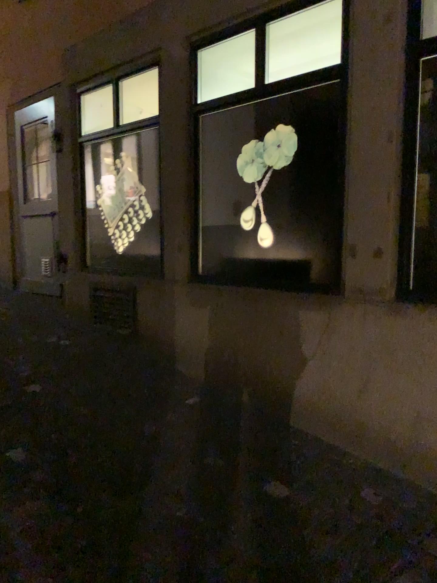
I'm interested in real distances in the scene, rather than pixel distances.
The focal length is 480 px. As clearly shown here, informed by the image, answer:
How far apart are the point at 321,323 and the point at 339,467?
737 mm

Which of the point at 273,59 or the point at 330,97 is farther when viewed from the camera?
the point at 273,59

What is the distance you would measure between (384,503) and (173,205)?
2.29m

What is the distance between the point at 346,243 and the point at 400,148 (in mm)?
530

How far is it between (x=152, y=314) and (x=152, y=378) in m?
0.51

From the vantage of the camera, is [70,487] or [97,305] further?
[97,305]

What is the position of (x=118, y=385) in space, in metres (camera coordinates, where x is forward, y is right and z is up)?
(3.21, -0.66, -0.66)

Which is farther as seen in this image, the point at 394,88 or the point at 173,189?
the point at 173,189

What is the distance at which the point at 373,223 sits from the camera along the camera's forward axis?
2.43 metres

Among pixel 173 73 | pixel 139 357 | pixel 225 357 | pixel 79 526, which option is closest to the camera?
pixel 79 526

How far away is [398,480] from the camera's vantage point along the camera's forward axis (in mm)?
2338

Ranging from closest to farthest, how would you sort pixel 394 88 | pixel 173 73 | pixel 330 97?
pixel 394 88, pixel 330 97, pixel 173 73

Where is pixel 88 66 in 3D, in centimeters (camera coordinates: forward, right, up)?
(411, -110, 187)

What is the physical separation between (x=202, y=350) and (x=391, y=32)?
2137 mm

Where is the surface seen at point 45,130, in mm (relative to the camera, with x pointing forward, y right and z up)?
(4652, -1659, 1497)

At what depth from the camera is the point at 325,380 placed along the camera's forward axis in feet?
8.65

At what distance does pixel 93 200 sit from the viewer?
436 centimetres

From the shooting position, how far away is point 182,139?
336 centimetres

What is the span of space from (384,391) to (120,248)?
2.49 metres

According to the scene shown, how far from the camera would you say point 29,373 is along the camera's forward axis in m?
3.31

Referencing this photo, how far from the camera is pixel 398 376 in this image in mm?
2346

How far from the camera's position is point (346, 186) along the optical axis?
2.51 m

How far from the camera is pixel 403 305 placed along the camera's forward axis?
2.33 metres
